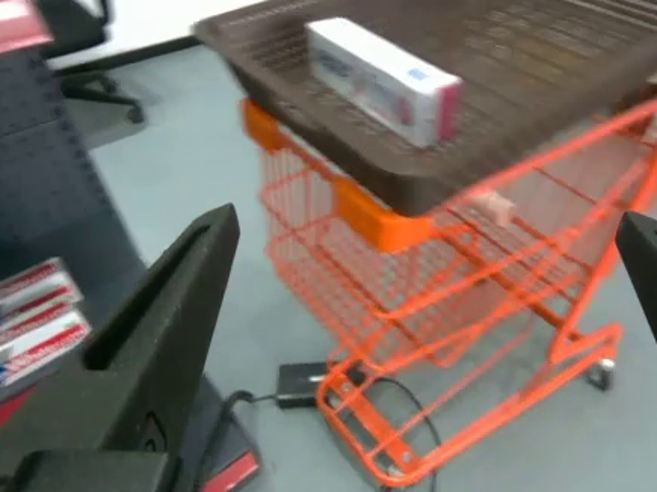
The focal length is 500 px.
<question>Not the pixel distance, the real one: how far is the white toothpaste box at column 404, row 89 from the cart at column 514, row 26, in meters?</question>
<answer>0.282</answer>
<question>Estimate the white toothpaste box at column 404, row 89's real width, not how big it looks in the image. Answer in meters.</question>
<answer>0.064</answer>
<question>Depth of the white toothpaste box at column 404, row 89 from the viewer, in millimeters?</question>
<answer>420</answer>
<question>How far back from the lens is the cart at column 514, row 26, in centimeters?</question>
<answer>61.9</answer>
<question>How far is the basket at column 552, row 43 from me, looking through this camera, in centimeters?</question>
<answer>59.4</answer>
